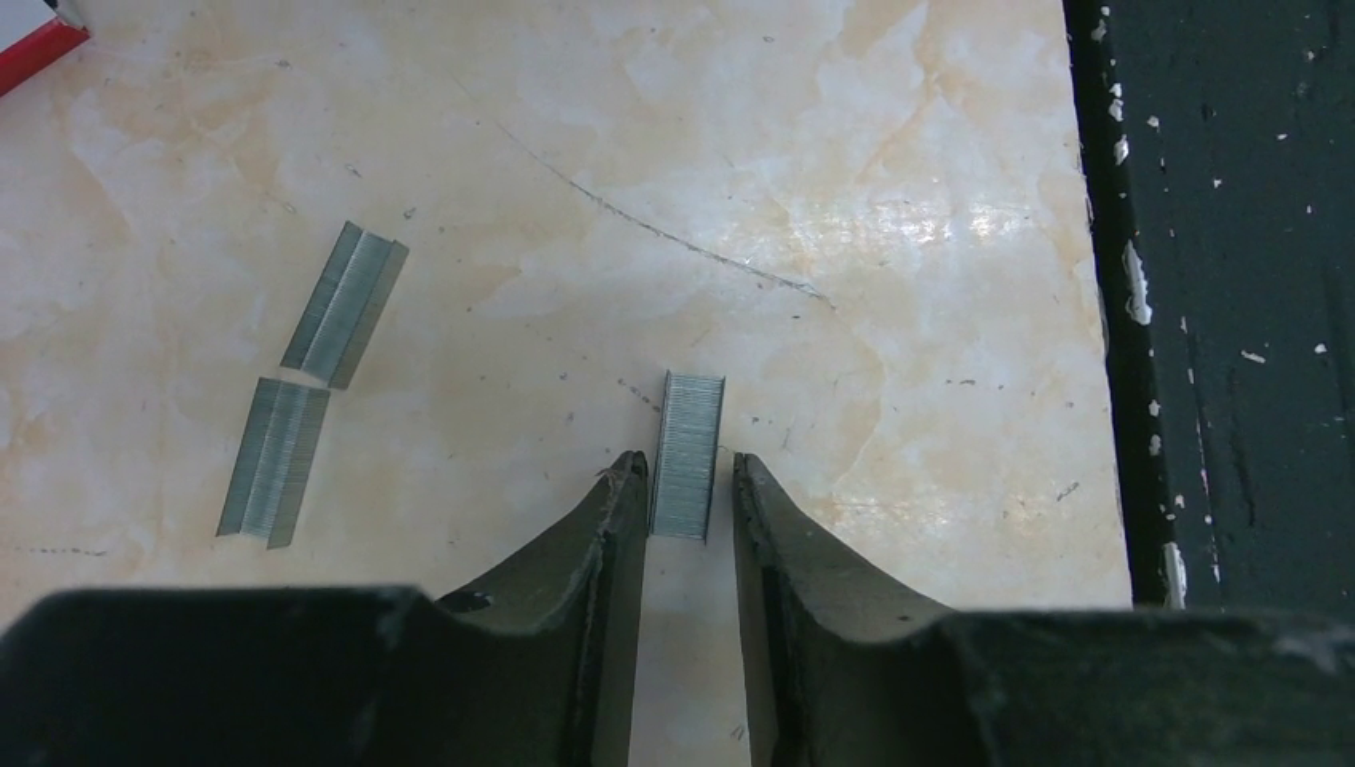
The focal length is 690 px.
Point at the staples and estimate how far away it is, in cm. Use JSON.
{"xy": [689, 456], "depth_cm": 15.3}
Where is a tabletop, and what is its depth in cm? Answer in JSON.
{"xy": [895, 192], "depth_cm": 15.7}
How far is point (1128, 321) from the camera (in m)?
0.152
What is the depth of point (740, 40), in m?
0.162
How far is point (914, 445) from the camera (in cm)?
15.2
